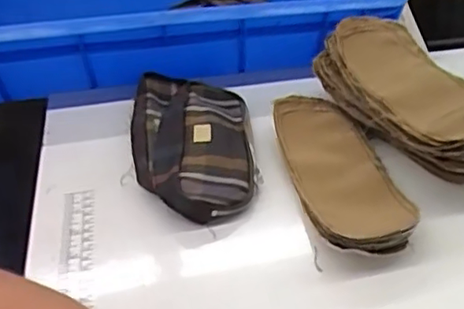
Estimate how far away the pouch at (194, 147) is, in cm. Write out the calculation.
Opposite edges: (197, 80), (197, 223)
Physical span: about 12.8 cm
Span in the image = 223 - 80 = 143 px
Focal length: about 590 px
Depth = focal length * physical span / span in the image = 590 * 12.8 / 143 = 52.8 cm
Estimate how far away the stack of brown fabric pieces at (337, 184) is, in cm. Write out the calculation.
Opposite edges: (282, 98), (392, 253)
Physical span: about 15.9 cm
Span in the image = sqrt((392 - 282)^2 + (253 - 98)^2) = 190 px
Depth = focal length * physical span / span in the image = 590 * 15.9 / 190 = 49.4 cm
